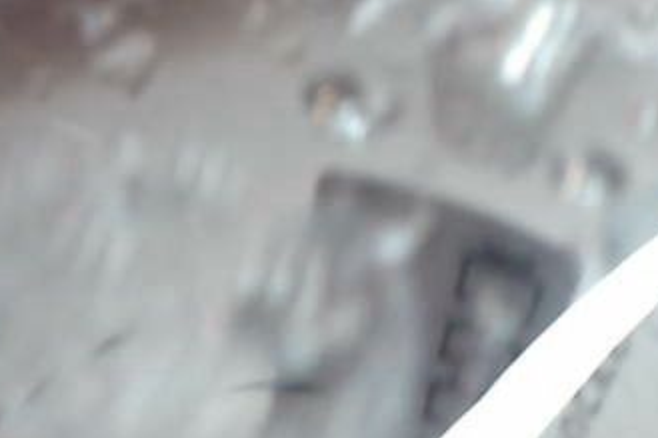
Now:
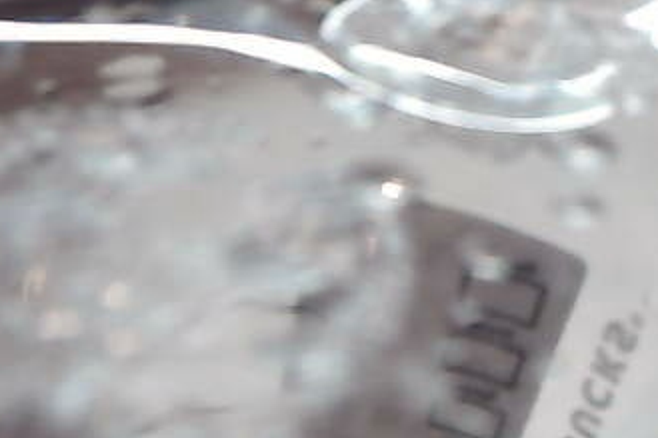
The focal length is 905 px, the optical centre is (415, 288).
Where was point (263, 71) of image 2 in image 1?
out of view
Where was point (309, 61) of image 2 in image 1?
out of view
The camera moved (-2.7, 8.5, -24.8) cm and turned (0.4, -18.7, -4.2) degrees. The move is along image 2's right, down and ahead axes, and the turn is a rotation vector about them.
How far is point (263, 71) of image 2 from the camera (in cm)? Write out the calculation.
In image 1: out of view, so can't triangulate
Depth by eye ≈ 33.5 cm
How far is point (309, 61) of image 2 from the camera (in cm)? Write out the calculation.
In image 1: out of view, so can't triangulate
Depth by eye ≈ 34.7 cm
